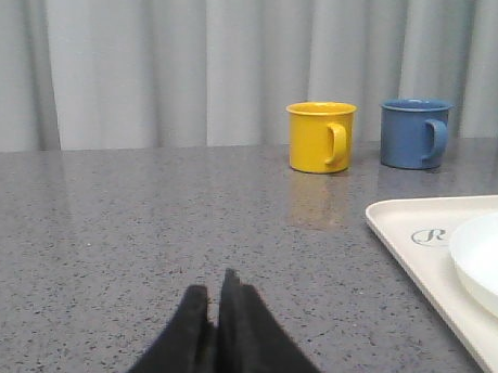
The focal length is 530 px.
What's the minimum gripper opening that fits around the blue mug at x=413, y=123?
A. 3.4 cm
B. 7.2 cm

B

From this vantage point, how far off is the blue mug at x=413, y=123?
A. 8.2 cm
B. 29.5 cm
C. 15.5 cm
D. 56.1 cm

D

